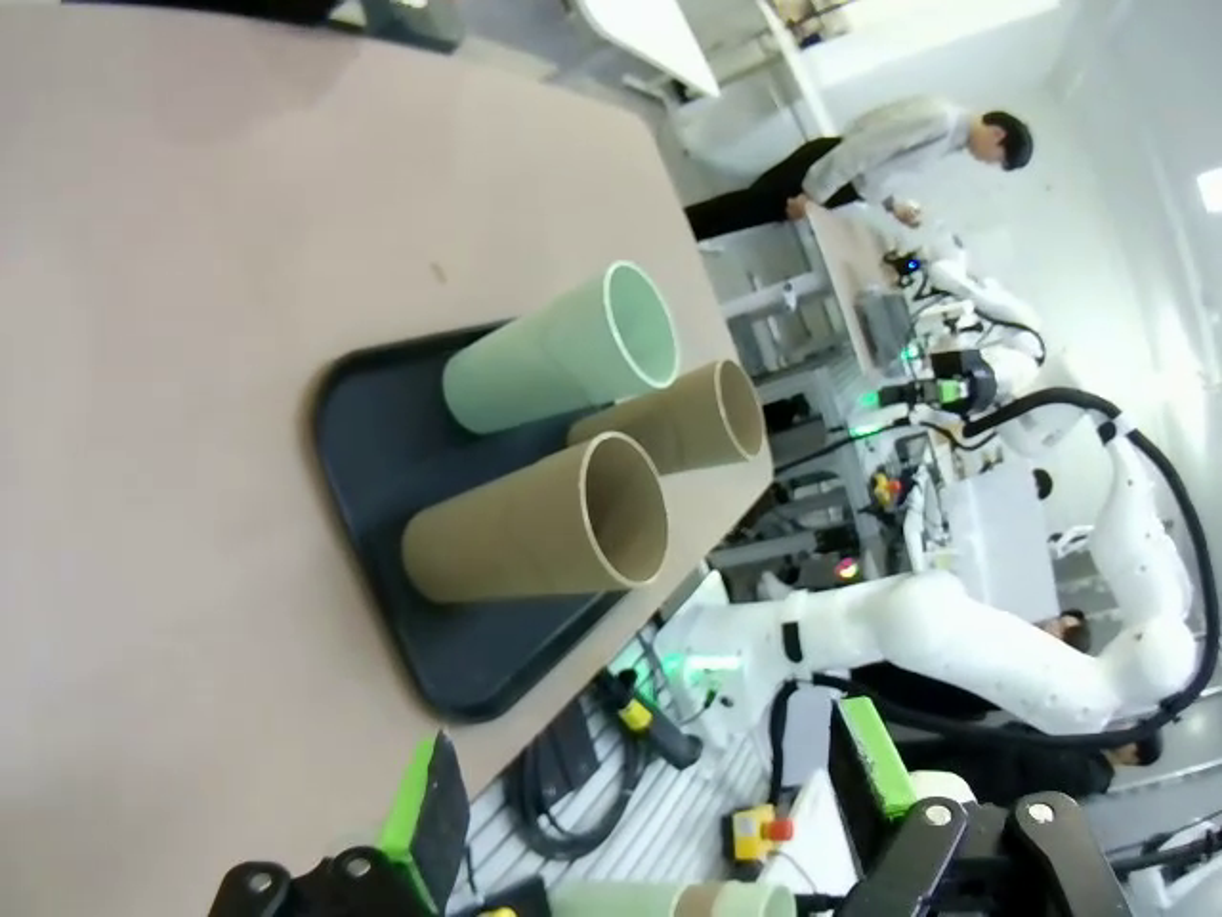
narrower than 20 cm, the tan cup located at 575,524? Answer: Yes.
Which sits further from the lens, the tray or the tan cup located at 575,524? Answer: The tray.
Roughly how long would you say the tan cup located at 575,524 is? Answer: 16.8 cm.
